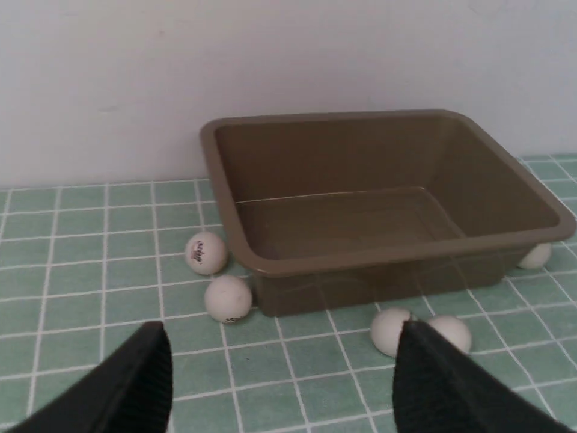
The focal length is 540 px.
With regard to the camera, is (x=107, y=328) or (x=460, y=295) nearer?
(x=107, y=328)

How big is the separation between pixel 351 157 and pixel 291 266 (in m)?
0.245

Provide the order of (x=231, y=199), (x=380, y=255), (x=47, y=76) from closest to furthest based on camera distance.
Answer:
1. (x=380, y=255)
2. (x=231, y=199)
3. (x=47, y=76)

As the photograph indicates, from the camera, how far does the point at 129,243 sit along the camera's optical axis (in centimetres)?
52.0

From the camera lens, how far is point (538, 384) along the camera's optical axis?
0.447 metres

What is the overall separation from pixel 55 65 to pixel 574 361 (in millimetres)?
531

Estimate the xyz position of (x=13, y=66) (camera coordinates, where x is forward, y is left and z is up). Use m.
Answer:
(0.491, 0.250, 0.137)

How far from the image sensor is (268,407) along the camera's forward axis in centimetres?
40.0

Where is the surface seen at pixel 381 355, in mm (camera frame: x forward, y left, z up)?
(451, -77, -115)

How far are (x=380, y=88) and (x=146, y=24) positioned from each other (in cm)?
26.7

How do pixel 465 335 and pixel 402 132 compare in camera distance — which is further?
pixel 402 132

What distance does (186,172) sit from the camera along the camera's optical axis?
61.7cm

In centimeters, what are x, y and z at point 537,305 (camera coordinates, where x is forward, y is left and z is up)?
(52.0, -23.4, -8.4)

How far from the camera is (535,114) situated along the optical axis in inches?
28.24

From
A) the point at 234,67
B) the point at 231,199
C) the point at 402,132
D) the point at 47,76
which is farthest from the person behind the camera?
the point at 402,132

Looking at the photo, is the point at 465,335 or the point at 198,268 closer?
the point at 465,335

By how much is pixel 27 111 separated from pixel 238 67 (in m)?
0.209

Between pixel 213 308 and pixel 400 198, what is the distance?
11.30 inches

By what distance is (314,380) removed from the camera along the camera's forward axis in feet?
1.387

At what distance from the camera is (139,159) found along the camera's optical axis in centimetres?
58.9

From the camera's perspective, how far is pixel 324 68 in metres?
0.587

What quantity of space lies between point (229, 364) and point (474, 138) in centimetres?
34.7

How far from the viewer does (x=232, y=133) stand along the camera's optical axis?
56.3 cm
